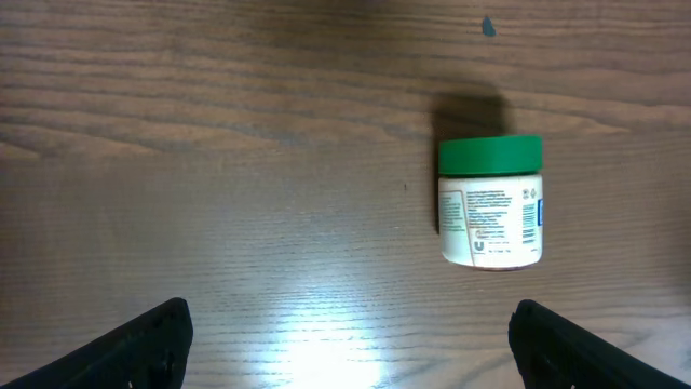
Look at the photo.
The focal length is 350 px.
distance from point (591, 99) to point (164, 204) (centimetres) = 34.0
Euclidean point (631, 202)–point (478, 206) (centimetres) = 18.0
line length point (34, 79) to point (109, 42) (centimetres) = 5.5
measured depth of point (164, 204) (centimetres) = 25.0
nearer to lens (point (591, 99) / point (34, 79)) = point (34, 79)
